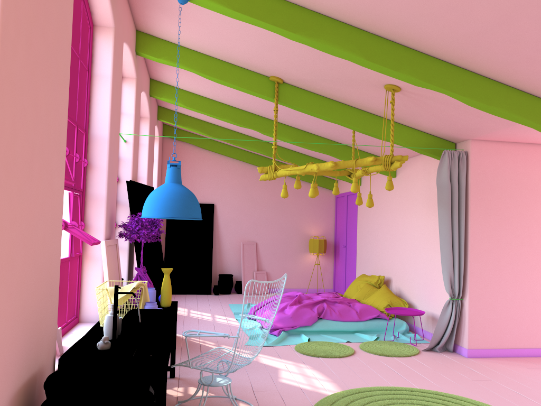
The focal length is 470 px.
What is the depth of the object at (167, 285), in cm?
474.6
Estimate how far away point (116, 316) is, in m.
3.272
